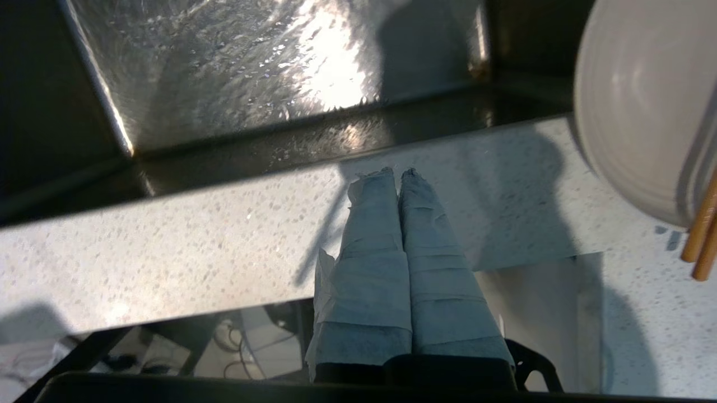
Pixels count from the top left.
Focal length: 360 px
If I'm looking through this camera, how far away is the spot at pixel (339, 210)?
25.3 centimeters
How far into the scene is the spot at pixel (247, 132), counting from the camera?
45.7 centimeters
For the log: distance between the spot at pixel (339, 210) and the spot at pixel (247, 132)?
25.8 centimeters
